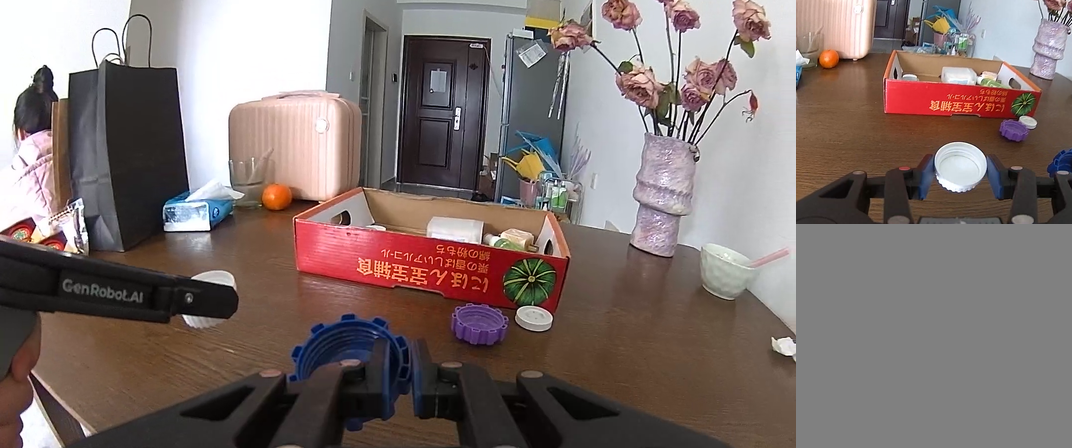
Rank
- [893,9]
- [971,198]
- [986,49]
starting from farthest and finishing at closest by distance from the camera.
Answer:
[893,9] → [986,49] → [971,198]

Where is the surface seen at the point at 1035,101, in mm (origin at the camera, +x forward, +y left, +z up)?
(412, -213, 21)

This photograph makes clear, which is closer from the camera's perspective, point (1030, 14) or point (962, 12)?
point (1030, 14)

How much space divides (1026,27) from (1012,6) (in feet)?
0.978

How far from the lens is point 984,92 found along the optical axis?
0.389 meters

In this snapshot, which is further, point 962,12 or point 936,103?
point 962,12

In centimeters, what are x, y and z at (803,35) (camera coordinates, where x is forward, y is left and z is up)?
(54.8, 42.0, 23.5)

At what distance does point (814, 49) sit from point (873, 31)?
214 millimetres

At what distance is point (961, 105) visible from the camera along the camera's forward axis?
0.400 m

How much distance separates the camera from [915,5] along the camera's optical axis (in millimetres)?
4293

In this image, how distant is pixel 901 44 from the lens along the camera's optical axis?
165.60 inches

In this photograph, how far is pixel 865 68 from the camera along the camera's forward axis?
1.952 ft

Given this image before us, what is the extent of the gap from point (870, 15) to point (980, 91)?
1.449 ft

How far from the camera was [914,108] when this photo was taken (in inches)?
15.47

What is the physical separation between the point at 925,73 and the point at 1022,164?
37.7 centimetres

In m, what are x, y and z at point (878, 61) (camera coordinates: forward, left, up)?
(0.668, 0.184, 0.164)

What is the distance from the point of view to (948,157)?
0.499 ft

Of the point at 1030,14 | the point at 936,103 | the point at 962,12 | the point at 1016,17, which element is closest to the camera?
the point at 936,103

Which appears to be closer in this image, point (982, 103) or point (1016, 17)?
point (982, 103)

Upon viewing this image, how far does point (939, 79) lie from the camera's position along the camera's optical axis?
577 millimetres

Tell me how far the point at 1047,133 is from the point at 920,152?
0.264 meters

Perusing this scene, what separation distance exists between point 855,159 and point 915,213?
11.7 centimetres

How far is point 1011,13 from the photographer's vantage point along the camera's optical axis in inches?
55.82
